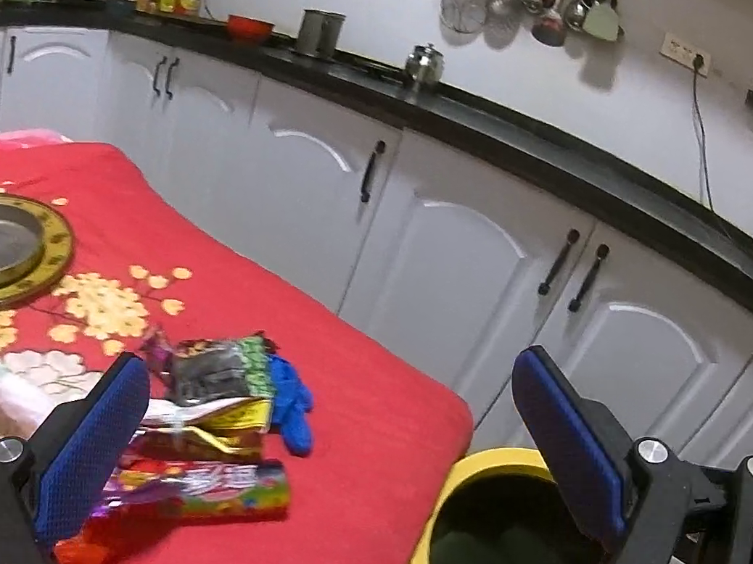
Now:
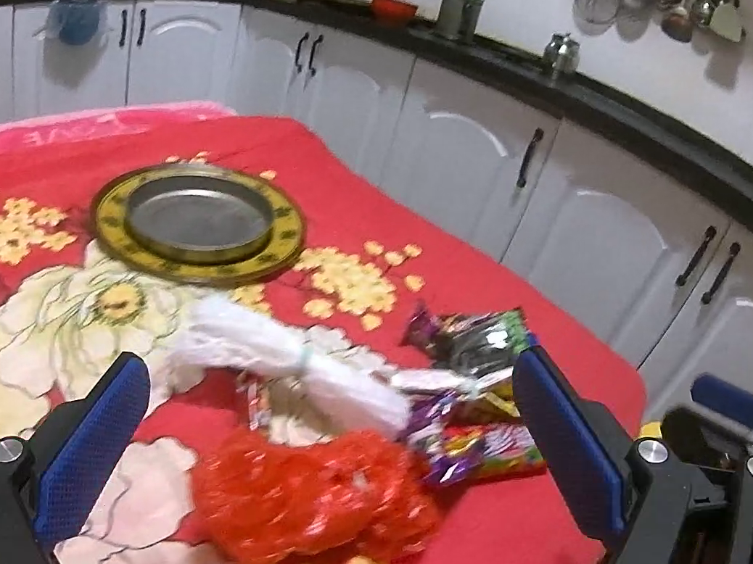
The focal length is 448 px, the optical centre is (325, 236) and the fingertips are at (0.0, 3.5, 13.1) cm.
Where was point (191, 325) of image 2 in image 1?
out of view
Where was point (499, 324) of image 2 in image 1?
[233, 350]
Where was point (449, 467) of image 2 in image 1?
[107, 502]
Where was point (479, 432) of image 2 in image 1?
[179, 468]
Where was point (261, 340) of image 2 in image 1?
out of view
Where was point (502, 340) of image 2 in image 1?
[237, 367]
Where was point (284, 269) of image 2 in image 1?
[39, 294]
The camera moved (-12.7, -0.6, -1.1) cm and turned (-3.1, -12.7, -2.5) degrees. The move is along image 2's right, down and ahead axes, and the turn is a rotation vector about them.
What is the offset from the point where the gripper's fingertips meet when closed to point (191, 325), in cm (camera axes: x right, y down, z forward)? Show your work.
Match in image 1: out of view, so can't triangulate
Estimated depth ≈ 24.6 cm
Right of the camera ≈ -7.7 cm
Down from the camera ≈ 5.1 cm
From the fingertips = (right, down, depth) - fingertips = (-7.7, 5.1, 24.6) - (0.0, 3.5, 13.1) = (-7.7, 1.6, 11.5) cm
Between the fingers? no
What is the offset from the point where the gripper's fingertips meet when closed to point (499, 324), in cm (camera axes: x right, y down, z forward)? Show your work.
Match in image 1: (233, 350)
Lens distortion: too large to triangulate
Estimated depth ≈ 30.6 cm
Right of the camera ≈ 12.7 cm
Down from the camera ≈ 6.4 cm
From the fingertips = (right, down, depth) - fingertips = (12.7, 6.4, 30.6) - (0.0, 3.5, 13.1) = (12.7, 2.9, 17.5) cm
Between the fingers? no
